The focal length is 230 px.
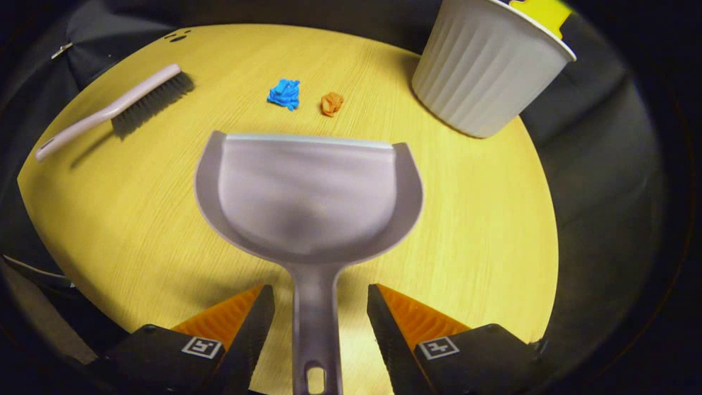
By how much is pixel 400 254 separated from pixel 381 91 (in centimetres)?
27.2

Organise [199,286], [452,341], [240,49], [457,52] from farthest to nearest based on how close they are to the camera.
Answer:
[240,49] > [457,52] > [199,286] > [452,341]

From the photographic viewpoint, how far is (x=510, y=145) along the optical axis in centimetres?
34.3

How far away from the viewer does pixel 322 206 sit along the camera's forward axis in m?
0.202

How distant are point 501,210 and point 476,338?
0.815 feet

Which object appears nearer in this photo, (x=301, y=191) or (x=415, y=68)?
(x=301, y=191)

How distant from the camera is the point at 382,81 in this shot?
333 mm

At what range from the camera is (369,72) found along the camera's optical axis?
33.9cm

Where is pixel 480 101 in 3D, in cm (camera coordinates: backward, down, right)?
(-24.6, -14.3, 18.1)

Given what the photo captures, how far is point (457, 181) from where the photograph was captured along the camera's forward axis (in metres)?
0.262

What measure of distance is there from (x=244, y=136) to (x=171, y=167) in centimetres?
9.5

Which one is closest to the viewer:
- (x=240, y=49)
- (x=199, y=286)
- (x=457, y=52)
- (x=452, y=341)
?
(x=452, y=341)

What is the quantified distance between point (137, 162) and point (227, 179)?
139mm

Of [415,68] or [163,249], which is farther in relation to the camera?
[415,68]

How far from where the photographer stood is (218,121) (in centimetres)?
22.7

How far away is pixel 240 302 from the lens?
0.362ft

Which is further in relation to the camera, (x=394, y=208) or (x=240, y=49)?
(x=240, y=49)

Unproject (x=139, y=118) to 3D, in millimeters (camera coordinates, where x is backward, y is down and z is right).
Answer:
(-188, -125, -285)

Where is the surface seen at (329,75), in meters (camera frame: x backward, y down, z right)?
(-0.310, -0.218, -0.028)

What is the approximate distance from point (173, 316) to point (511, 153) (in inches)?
21.03

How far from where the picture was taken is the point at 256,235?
17.6cm

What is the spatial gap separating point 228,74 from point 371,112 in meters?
0.237

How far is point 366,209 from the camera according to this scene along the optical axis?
20.9 centimetres
